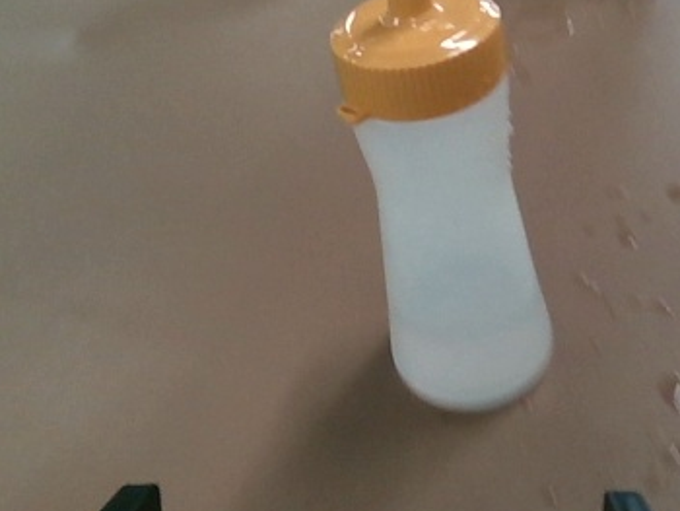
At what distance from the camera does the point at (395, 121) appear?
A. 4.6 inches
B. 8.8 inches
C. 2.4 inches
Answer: B
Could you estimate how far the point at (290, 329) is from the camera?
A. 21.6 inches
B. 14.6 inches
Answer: B
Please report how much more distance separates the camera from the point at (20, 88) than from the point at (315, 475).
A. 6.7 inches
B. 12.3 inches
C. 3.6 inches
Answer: B
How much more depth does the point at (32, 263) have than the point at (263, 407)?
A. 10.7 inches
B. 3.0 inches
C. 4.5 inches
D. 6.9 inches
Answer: C
